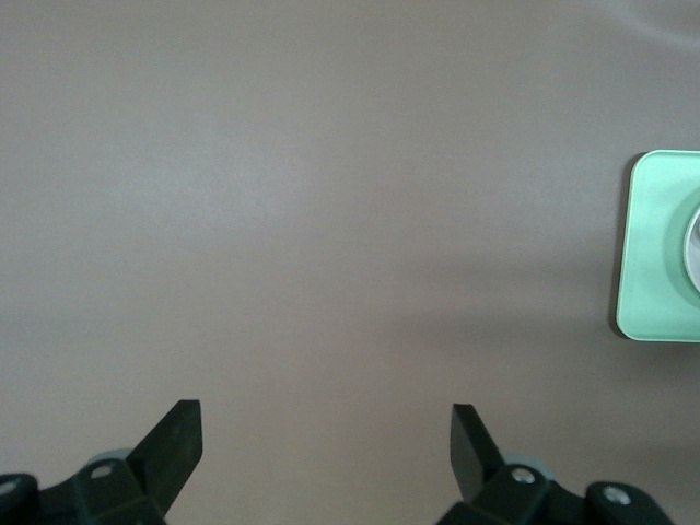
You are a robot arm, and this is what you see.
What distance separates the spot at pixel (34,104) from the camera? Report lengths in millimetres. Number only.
574

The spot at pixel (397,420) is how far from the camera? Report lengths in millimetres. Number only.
619

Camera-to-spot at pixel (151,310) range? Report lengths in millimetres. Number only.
602

